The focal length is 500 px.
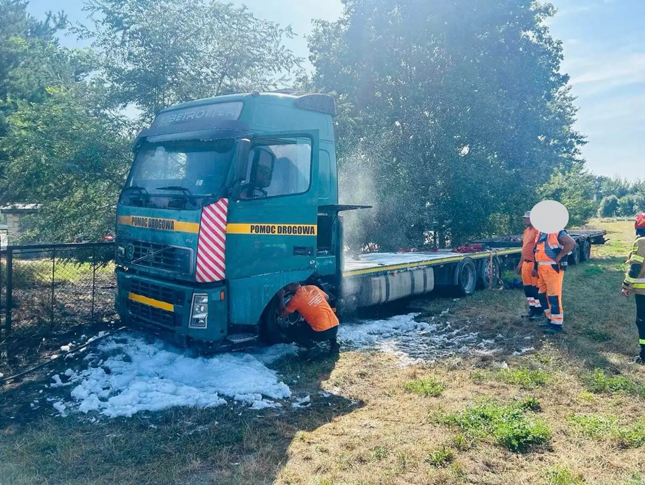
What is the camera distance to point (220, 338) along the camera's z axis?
5.42 m

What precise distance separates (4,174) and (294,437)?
10653mm

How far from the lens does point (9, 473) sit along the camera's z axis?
3.60 m

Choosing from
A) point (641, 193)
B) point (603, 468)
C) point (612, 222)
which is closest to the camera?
point (603, 468)

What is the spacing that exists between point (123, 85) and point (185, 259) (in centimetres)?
656

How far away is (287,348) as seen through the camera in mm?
6699

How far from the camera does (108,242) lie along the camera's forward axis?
25.5ft

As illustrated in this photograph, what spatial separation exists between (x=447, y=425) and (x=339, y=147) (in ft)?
33.0

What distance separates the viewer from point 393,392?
5406 mm

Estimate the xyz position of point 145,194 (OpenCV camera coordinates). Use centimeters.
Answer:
(-208, -56, 589)

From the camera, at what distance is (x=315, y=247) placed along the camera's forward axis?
6367mm

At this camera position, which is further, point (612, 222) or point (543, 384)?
point (612, 222)

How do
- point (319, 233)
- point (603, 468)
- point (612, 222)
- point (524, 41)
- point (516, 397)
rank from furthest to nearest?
point (612, 222) → point (524, 41) → point (319, 233) → point (516, 397) → point (603, 468)

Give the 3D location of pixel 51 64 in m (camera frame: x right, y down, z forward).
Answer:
(-8.48, -5.57, 15.67)

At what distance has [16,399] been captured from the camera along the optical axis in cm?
505

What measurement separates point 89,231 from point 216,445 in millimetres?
7315

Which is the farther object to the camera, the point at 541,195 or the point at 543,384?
the point at 541,195

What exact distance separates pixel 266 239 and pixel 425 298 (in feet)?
20.4

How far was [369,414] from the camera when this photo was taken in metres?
4.83

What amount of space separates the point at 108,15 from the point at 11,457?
9242 mm

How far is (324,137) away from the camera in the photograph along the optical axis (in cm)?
668

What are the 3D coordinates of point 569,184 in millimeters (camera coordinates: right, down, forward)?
(15742, -3704, 31859)

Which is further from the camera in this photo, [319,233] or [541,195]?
[541,195]
